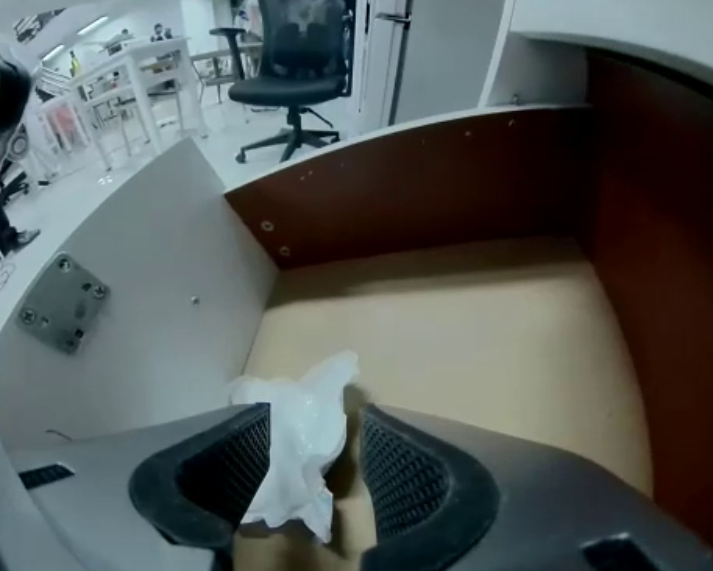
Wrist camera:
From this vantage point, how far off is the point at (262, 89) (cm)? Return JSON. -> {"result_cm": 80.2}
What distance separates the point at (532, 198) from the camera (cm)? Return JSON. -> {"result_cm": 14.8}
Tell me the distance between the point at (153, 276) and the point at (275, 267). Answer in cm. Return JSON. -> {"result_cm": 12.8}
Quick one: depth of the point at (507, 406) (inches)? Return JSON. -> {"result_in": 4.3}
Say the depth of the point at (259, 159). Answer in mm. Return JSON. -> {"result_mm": 1223}
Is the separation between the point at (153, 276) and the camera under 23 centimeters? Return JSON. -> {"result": true}
